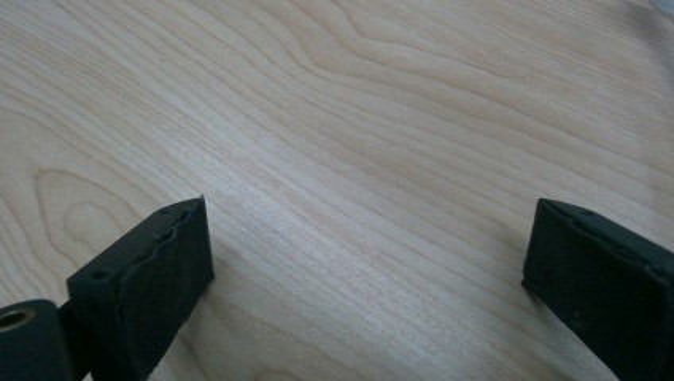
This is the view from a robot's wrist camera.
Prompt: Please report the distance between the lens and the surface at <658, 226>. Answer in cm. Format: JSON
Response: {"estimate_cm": 10.2}

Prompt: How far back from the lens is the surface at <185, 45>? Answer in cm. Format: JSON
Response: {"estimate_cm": 14.2}

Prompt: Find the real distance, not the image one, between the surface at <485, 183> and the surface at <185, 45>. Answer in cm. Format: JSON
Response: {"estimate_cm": 12.8}

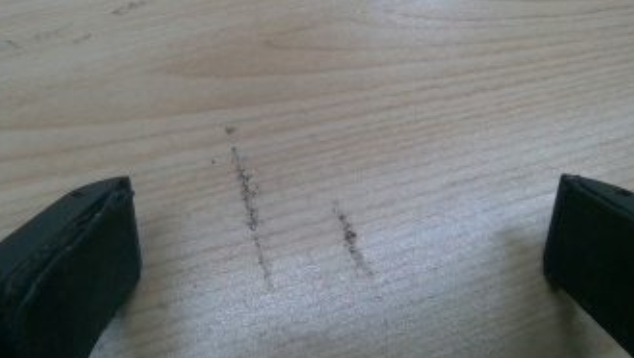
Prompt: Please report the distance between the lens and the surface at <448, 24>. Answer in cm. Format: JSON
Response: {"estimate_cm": 13.3}

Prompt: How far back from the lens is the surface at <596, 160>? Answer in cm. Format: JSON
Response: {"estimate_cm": 11.5}

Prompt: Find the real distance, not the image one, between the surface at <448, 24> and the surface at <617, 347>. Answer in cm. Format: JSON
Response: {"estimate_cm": 9.7}

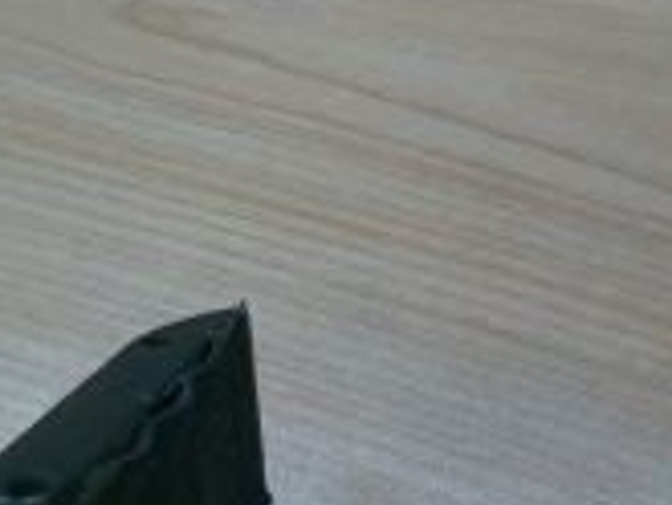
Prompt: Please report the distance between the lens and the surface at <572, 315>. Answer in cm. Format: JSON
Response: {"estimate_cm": 12.5}

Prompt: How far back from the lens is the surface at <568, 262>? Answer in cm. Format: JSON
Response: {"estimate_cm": 12.9}

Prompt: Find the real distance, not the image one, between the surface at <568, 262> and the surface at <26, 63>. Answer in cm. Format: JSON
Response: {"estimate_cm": 10.7}

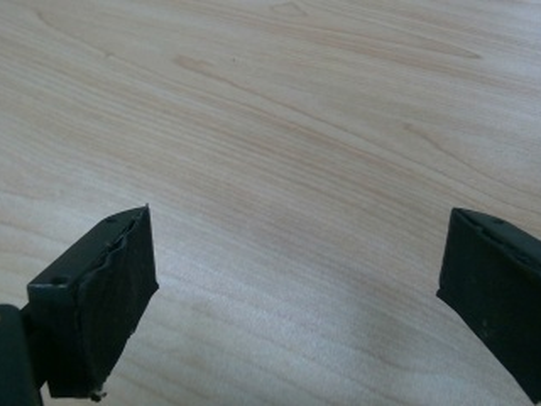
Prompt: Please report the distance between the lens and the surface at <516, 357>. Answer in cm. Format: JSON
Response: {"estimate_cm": 7.3}

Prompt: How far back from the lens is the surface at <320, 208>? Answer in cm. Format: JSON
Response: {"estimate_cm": 14.6}

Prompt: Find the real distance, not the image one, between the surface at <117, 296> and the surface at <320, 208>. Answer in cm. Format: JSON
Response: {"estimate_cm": 8.8}

